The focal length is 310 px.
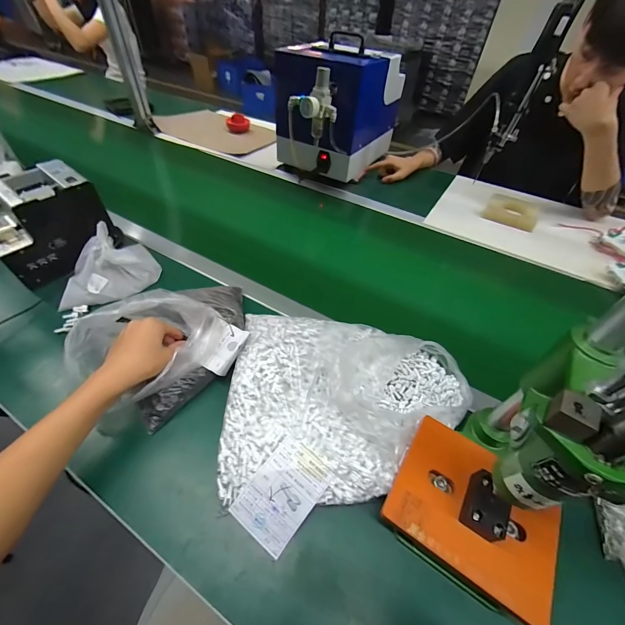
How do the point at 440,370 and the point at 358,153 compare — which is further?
the point at 358,153

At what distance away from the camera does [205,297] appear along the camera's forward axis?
0.525 meters

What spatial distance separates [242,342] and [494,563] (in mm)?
380

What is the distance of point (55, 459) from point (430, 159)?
116.5 centimetres

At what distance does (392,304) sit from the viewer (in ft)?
4.041

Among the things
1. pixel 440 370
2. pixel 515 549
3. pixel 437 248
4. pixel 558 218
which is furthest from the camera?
pixel 437 248

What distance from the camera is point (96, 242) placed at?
1.789ft

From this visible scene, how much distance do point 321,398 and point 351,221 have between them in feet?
3.011

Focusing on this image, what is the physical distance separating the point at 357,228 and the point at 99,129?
1716 millimetres

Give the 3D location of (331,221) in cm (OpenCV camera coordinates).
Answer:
(7.5, -35.5, 119.6)

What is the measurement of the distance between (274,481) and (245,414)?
0.089 meters

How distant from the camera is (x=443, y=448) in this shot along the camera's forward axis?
368 millimetres

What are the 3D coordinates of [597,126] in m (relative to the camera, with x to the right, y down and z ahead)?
(0.640, -0.418, 0.688)

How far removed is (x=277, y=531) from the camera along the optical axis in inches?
13.40

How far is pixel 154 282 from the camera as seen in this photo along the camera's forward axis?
0.593 m

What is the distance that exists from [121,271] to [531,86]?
90.8 centimetres

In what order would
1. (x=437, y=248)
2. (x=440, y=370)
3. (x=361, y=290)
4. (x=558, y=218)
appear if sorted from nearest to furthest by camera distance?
(x=440, y=370) → (x=558, y=218) → (x=437, y=248) → (x=361, y=290)

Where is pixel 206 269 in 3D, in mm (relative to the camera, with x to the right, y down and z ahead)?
(-286, -114, 823)

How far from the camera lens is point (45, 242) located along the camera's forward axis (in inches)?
21.28

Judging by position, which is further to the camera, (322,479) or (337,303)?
(337,303)

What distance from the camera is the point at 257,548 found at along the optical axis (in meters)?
0.332

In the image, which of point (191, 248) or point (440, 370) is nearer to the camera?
point (440, 370)

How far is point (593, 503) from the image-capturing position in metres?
0.371
